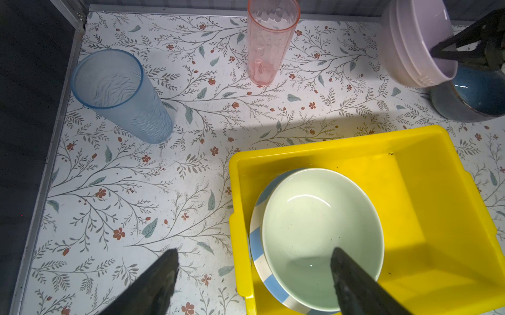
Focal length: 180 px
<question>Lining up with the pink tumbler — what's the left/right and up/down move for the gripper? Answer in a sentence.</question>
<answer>You point straight at the pink tumbler after moving 3.3 cm right and 11.9 cm up.</answer>
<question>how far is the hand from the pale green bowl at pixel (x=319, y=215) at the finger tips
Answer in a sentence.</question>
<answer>Measured at the fingertips, my distance to the pale green bowl is 21.4 cm.</answer>
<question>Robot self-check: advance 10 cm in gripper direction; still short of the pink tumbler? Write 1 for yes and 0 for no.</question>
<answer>1</answer>
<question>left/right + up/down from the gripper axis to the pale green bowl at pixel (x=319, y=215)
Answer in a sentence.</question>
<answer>The alignment correction needed for the pale green bowl at pixel (x=319, y=215) in the tool frame is 10.7 cm right and 11.3 cm down.</answer>
